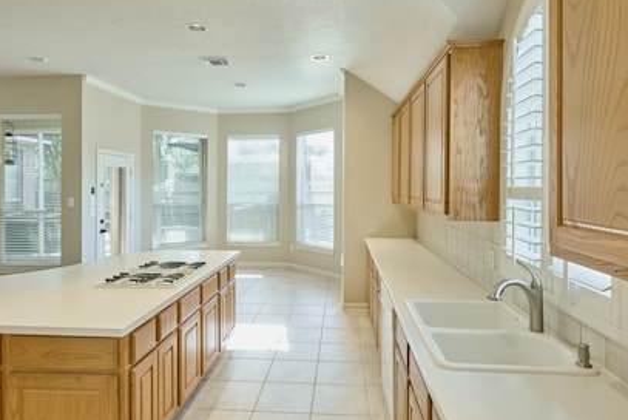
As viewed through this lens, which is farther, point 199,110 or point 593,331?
point 199,110

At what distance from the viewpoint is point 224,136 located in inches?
298

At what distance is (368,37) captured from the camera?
338 cm

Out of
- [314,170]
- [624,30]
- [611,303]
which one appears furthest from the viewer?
[314,170]

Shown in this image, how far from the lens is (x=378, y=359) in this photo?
3.71 meters

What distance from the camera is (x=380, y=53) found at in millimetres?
3604

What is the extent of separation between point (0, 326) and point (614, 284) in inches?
99.6

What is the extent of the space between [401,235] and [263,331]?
199cm

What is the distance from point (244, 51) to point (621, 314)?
12.6 ft

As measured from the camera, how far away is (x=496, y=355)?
72.1 inches

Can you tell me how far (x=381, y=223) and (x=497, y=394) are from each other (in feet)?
12.7

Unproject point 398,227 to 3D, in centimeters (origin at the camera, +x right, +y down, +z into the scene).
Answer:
(103, 20, 512)

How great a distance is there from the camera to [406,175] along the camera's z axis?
12.9 feet

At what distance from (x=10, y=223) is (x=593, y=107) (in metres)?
6.49

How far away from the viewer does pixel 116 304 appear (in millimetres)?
2279

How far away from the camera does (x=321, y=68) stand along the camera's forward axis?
4.91 m

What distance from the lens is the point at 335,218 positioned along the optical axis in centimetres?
660

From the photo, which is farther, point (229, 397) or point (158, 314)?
point (229, 397)

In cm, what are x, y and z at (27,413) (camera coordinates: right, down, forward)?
(-137, 96, 204)

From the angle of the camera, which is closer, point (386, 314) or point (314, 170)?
point (386, 314)

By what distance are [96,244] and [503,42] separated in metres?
5.37

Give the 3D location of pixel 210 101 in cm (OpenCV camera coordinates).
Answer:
(-171, -181, 679)

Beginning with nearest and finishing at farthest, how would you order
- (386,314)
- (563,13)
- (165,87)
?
(563,13), (386,314), (165,87)
